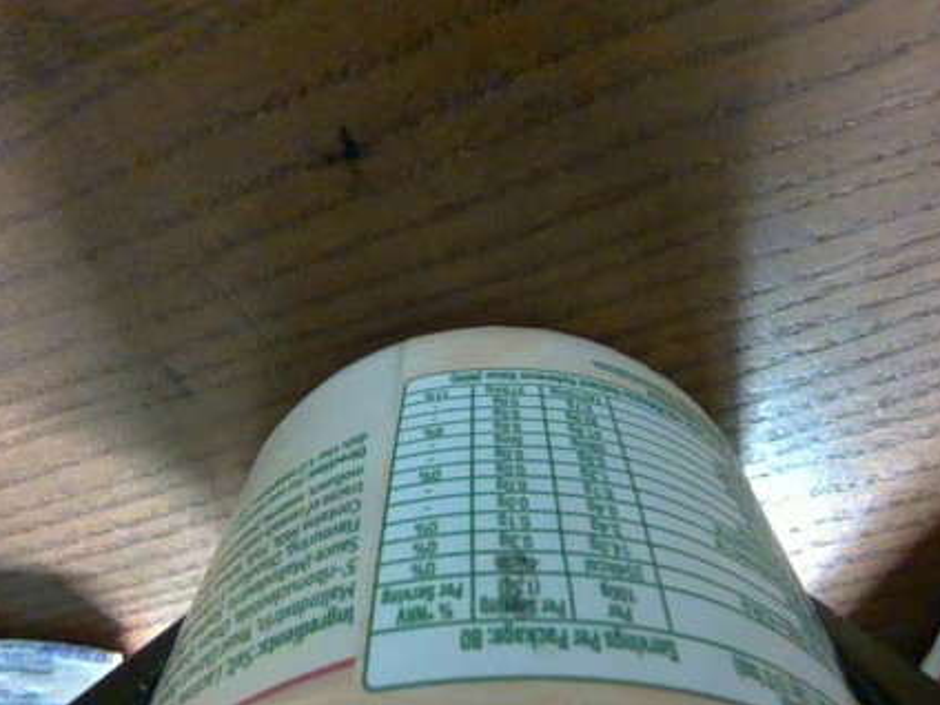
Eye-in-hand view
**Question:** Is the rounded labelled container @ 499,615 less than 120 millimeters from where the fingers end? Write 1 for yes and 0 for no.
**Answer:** 1

